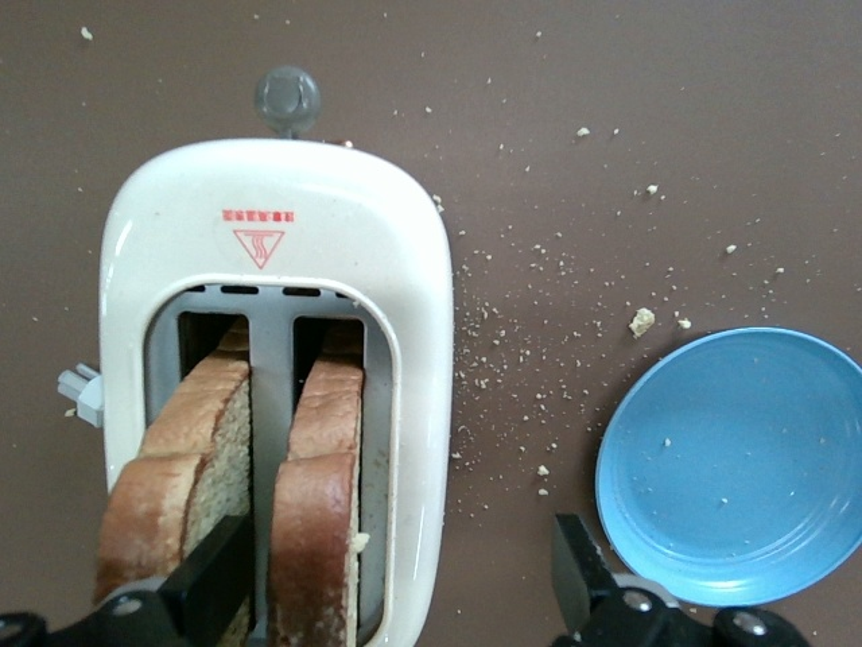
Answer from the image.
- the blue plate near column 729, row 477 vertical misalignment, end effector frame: down: 0.059 m
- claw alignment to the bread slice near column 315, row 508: left: 0.020 m, up: 0.020 m
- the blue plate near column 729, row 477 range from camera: 0.364 m
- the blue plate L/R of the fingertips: right
